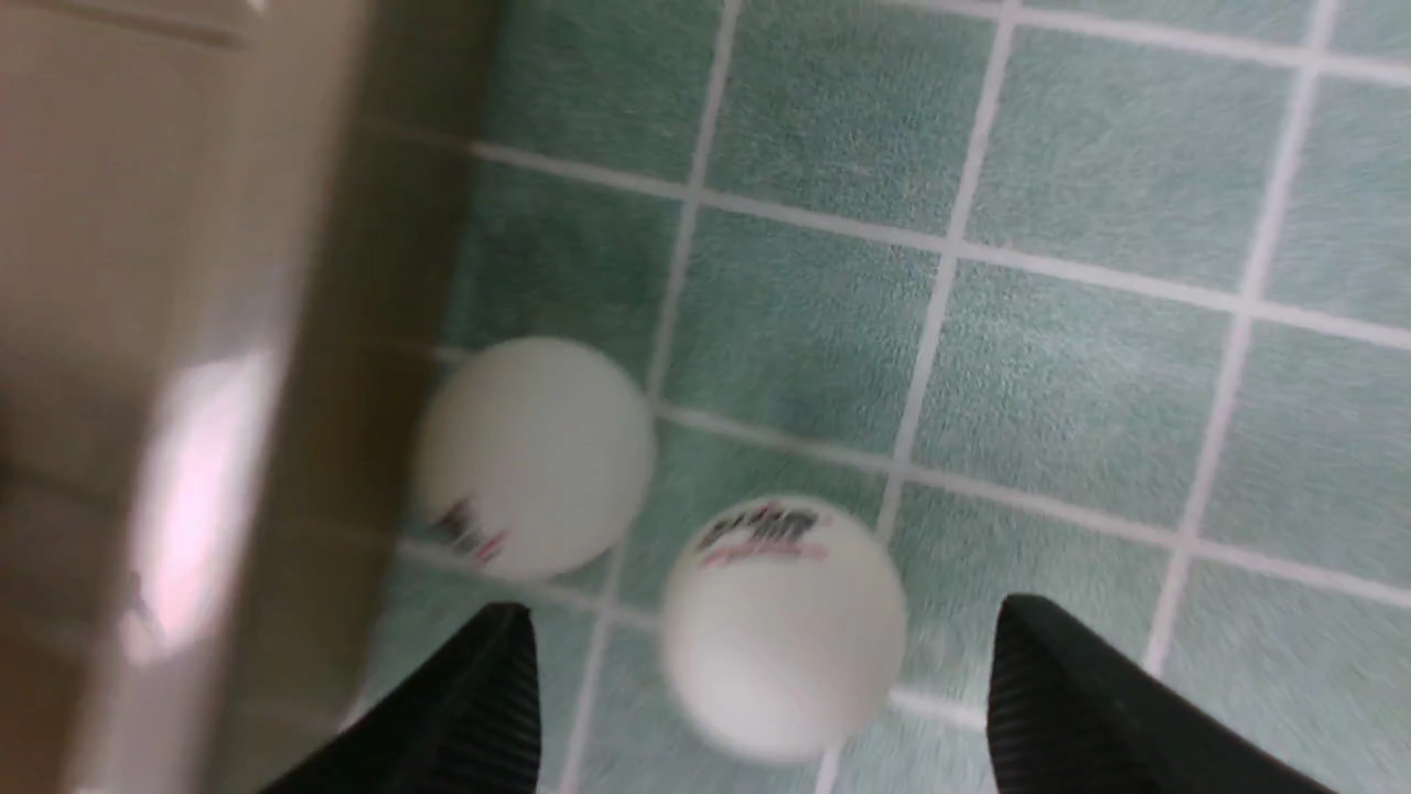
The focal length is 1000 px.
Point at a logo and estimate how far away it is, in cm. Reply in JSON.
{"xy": [472, 542], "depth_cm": 15.9}
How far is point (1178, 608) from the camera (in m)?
0.170
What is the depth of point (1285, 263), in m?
0.164
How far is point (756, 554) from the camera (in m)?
0.150
